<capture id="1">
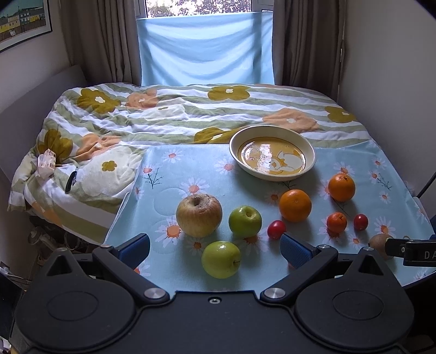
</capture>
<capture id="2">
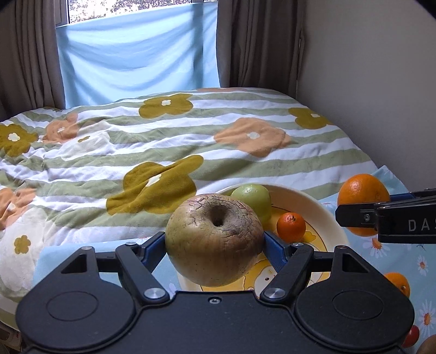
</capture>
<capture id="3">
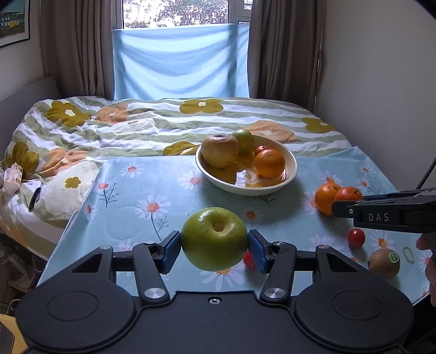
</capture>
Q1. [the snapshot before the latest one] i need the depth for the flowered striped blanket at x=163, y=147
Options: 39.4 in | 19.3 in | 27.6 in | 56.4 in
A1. 27.6 in

